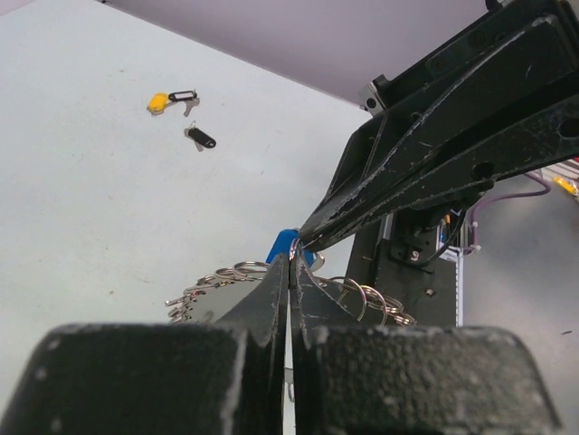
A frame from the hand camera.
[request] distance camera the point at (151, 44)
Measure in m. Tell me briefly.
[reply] It's 0.679 meters away.
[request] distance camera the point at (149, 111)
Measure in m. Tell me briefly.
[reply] It's 0.573 meters away.
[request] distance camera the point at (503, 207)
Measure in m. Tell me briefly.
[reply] It's 0.643 meters away.
